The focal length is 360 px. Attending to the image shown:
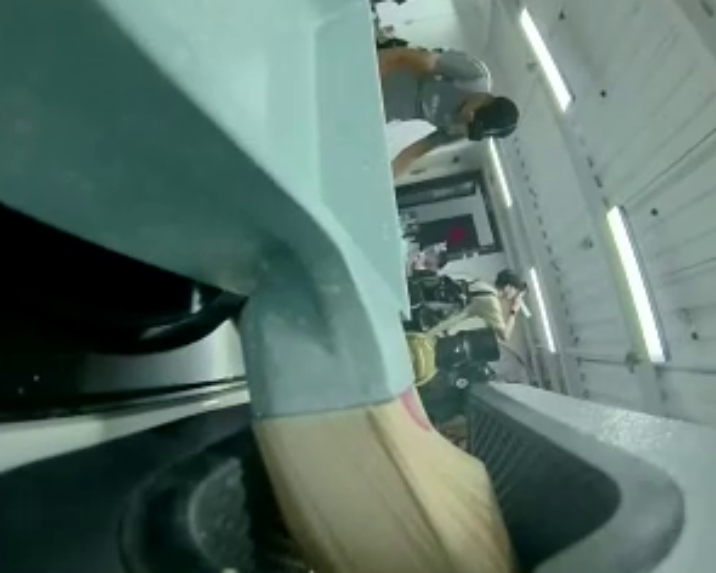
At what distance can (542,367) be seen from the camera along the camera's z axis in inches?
172.97

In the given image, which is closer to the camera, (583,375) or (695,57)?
(695,57)

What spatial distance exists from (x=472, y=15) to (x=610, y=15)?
2136 mm

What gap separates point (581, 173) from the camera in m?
3.093

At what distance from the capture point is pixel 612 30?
6.507 feet

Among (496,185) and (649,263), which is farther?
(496,185)

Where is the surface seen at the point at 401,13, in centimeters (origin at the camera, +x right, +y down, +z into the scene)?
(50.3, -343.7, 380.9)

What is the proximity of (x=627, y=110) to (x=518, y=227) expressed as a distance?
2.201m

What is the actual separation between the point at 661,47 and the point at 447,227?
3.070 meters

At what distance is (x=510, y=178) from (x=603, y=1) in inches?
98.80

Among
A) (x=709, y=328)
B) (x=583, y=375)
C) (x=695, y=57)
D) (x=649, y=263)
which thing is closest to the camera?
(x=695, y=57)

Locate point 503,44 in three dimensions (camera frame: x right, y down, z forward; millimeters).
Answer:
(1713, -2827, 3519)

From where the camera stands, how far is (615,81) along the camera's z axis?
87.53 inches

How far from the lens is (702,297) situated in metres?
1.966

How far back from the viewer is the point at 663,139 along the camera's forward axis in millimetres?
1929

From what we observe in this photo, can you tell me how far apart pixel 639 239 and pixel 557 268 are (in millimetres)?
1764

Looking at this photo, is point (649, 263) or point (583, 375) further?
point (583, 375)

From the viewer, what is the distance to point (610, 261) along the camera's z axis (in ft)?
9.772

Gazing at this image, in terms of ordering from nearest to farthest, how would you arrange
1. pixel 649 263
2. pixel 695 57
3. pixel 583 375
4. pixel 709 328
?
pixel 695 57 → pixel 709 328 → pixel 649 263 → pixel 583 375

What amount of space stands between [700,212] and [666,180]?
1.234 ft

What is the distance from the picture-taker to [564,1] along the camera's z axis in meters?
2.405

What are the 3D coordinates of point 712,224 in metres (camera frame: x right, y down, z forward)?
(2.251, -0.292, 1.718)

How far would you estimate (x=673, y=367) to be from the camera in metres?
2.449
